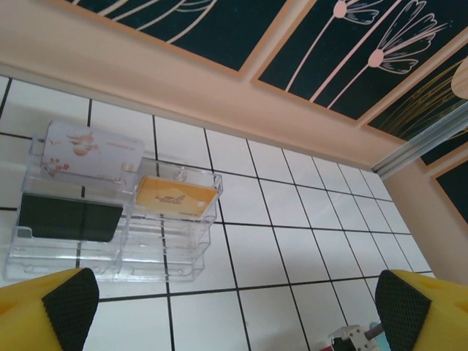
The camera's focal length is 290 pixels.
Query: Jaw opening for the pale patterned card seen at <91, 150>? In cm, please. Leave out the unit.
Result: 4.8
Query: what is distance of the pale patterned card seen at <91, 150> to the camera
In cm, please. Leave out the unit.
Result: 27.6
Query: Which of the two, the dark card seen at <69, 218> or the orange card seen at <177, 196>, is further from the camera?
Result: orange card
